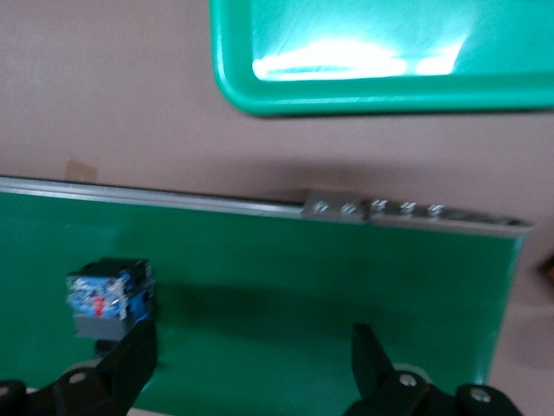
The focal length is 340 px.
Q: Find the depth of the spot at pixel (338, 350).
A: 19.6 cm
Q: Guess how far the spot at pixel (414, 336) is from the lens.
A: 18.6 cm
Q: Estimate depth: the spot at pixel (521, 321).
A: 24.3 cm
